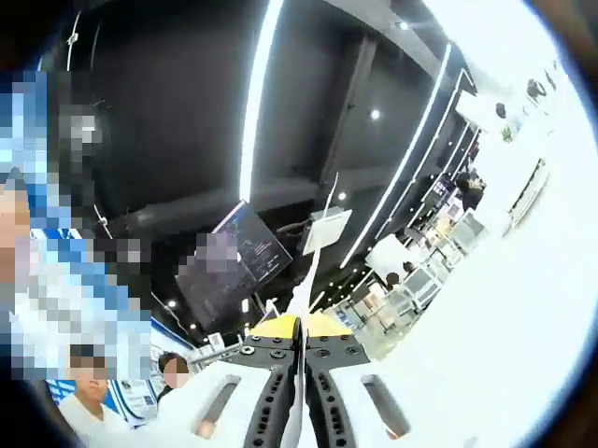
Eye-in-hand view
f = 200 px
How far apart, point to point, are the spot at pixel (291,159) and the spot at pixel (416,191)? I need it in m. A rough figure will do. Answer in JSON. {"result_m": 4.6}
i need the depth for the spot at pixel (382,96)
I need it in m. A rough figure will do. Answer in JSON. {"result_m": 2.4}
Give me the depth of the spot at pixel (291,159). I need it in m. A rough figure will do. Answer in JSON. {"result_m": 2.6}
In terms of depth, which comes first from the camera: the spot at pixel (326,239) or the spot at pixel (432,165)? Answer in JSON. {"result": "spot at pixel (326,239)"}
